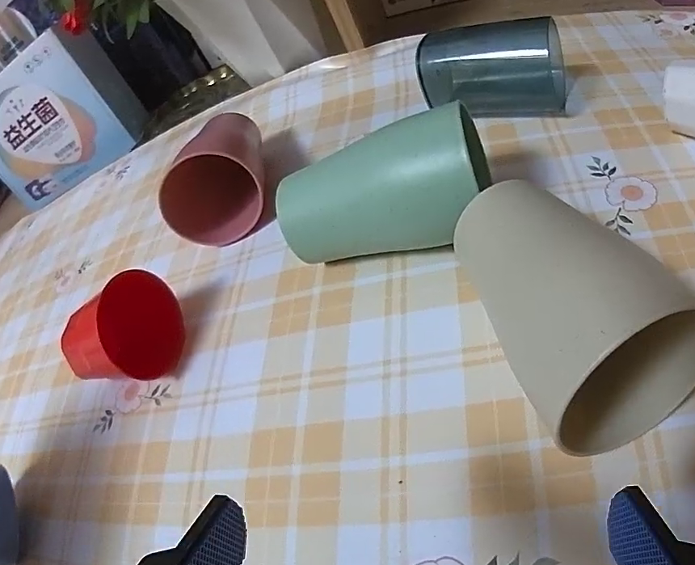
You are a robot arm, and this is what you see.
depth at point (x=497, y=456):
0.18 meters
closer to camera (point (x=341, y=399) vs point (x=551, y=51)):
Point (x=341, y=399)
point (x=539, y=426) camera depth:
0.18 meters
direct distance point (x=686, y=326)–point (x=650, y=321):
0.05 meters
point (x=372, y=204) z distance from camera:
0.24 meters
